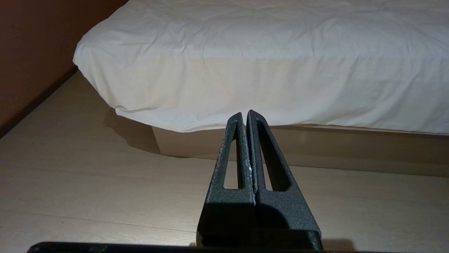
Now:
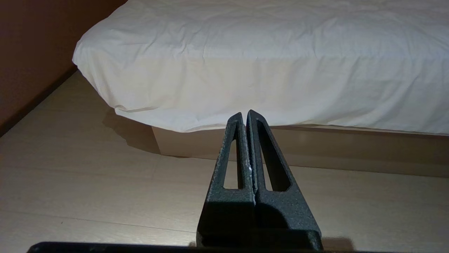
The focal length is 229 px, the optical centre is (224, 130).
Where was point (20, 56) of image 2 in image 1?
[21, 56]
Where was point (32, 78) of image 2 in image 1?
[33, 79]
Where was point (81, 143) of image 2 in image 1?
[82, 143]
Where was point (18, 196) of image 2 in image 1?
[19, 196]
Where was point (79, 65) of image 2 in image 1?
[80, 66]
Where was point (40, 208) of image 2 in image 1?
[41, 208]
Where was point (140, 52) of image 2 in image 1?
[140, 53]
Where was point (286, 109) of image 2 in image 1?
[286, 109]
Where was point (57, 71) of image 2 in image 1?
[57, 72]
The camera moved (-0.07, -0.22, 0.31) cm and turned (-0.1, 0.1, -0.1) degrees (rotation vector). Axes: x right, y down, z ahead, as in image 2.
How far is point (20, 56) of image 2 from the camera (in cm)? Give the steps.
Same point in image 1: (21, 56)
Lens distortion: small
Without the rotation = (21, 56) rotated by (0.1, -0.1, 0.1) degrees = (20, 55)
Parallax in y = 55 - 56 = -1 px, too small to triangulate
Depth by eye ≈ 124.1 cm
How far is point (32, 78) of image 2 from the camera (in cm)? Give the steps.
Same point in image 1: (33, 79)
Lens distortion: small
Without the rotation = (33, 79) rotated by (0.1, -0.1, 0.1) degrees = (32, 78)
Parallax in x = 32 - 32 = 0 px, too small to triangulate
Depth by eye ≈ 131.7 cm
